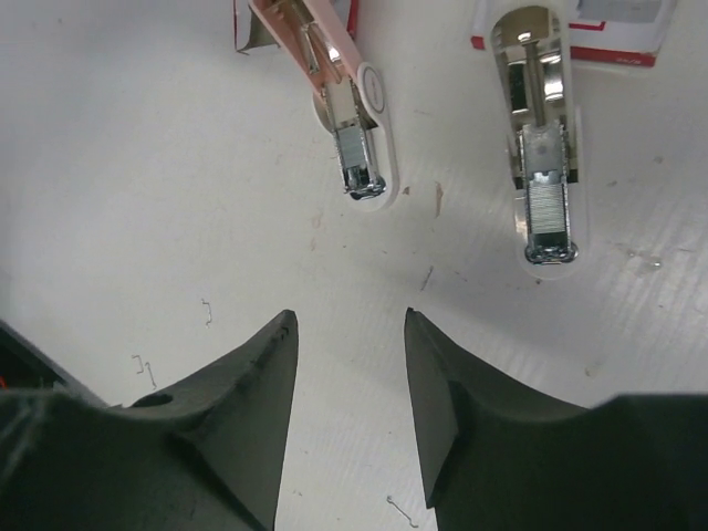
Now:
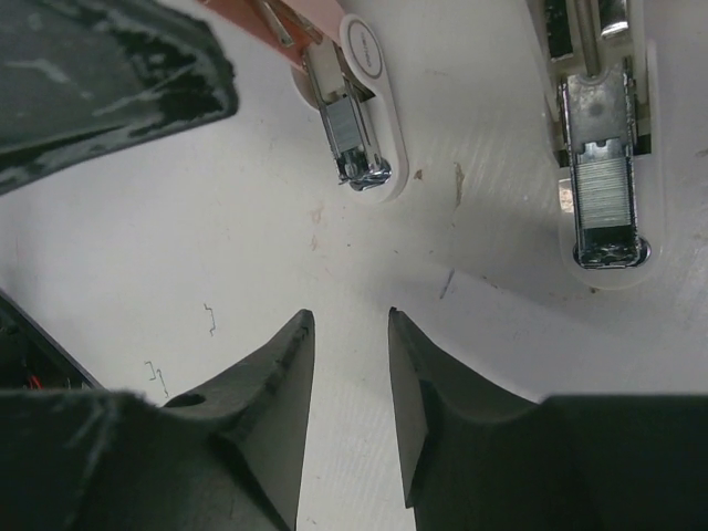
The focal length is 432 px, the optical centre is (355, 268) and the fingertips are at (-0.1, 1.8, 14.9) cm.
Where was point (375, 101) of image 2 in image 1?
[377, 130]
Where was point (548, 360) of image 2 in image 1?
[504, 335]
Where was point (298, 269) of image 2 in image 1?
[296, 267]
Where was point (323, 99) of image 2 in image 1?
[336, 125]
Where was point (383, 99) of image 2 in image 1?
[383, 129]
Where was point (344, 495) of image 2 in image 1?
[330, 465]
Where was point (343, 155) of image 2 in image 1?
[347, 171]
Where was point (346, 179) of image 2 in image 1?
[349, 190]
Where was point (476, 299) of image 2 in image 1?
[450, 290]
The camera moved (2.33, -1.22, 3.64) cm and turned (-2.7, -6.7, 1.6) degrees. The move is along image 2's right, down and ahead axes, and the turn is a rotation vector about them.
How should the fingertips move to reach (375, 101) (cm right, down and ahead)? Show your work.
Same point in image 1: (377, 130)
Lens distortion: small
Corrected for the turn = (377, 130) rotated by (2.7, 6.7, -1.6) degrees = (425, 104)
Disparity in x = 425 - 375 = 50 px
Pixels from centre = 425 - 355 = 70 px
Depth = (focal length · move right - pixels from centre · move ahead) / disparity = (432 · 2.33 - 70 · 3.64) / 50 = (1006.56 - 254.8) / 50 = 751.76 / 50 = 15.0 cm
Right of the camera = (x - centre x) · depth / focal length = (375 - 355) · 15.0 / 432 = 0.7 cm
Down from the camera = (y - centre y) · depth / focal length = (101 - 268) · 15.0 / 432 = -5.8 cm
From the fingertips = (right, down, depth) - fingertips = (0.7, -5.8, 15.0) - (-0.1, 1.8, 14.9) = (0.8, -7.6, 0.1) cm
Would the fingertips close on that exact spot? no
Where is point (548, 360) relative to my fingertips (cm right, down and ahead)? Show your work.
Same point in image 1: (504, 335)
Lens distortion: small
Corrected for the turn = (504, 335) rotated by (2.7, 6.7, -1.6) degrees = (564, 312)
Disparity in y = 312 - 360 = -48 px
Pixels from centre = 312 - 268 = 44 px
Depth = (focal length · move down - pixels from centre · move ahead) / disparity = (432 · (-1.22) - 44 · 3.64) / (-48) = (-527.04 - 160.16) / (-48) = -687.2 / (-48) = 14.3 cm
Right of the camera = (x - centre x) · depth / focal length = (548 - 355) · 14.3 / 432 = 6.4 cm
Down from the camera = (y - centre y) · depth / focal length = (360 - 268) · 14.3 / 432 = 3.0 cm
From the fingertips = (right, down, depth) - fingertips = (6.4, 3.0, 14.3) - (-0.1, 1.8, 14.9) = (6.5, 1.2, -0.6) cm
Would the fingertips close on that exact spot? no
